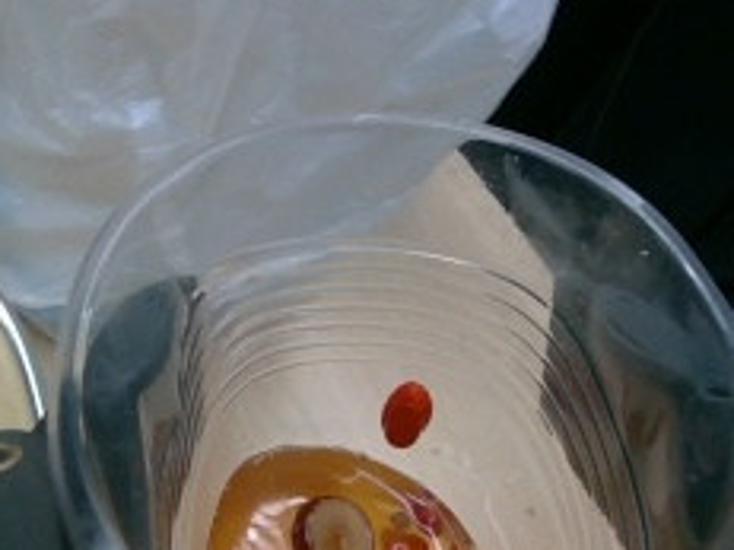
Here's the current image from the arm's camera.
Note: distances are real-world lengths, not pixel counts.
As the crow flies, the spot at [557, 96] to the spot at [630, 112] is 0.15 metres.
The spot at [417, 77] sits 0.22 metres from the camera.
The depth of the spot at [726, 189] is 1.60 metres.
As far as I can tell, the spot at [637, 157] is 1.56 metres from the camera.
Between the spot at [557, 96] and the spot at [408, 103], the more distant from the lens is the spot at [557, 96].
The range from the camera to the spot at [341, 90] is 0.22 metres.
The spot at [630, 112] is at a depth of 1.48 metres.
